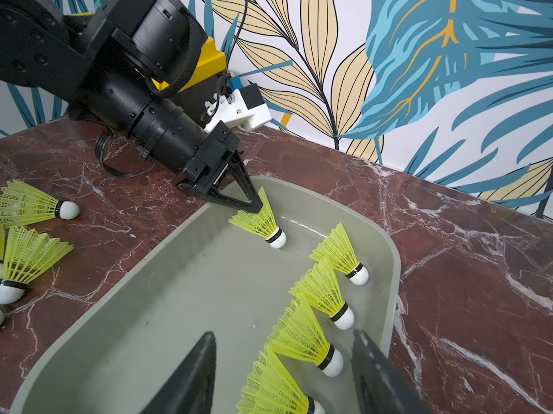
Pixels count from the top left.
[request] Is the end effector's horizontal position to the right of the grey tray at (212,282)?
[reply] Yes.
[request] Answer right or left: where is the neon yellow-green shuttlecock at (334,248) relative to the grey tray at (212,282) in the photo?
[reply] Right.
